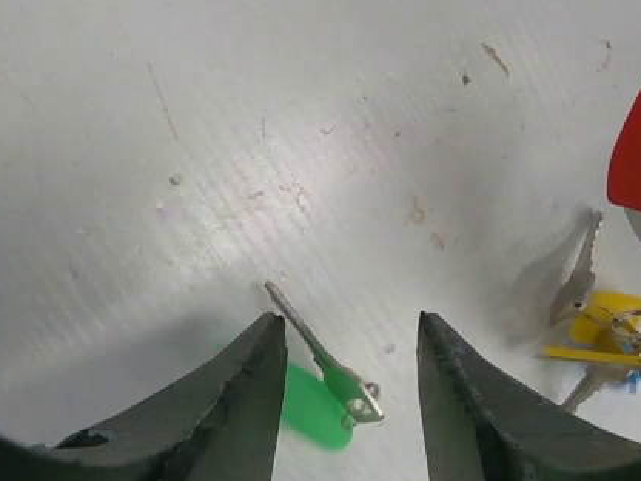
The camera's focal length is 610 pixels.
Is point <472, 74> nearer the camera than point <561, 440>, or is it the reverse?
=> point <561, 440>
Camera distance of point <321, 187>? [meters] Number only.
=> 0.198
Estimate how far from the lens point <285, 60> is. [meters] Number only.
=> 0.195
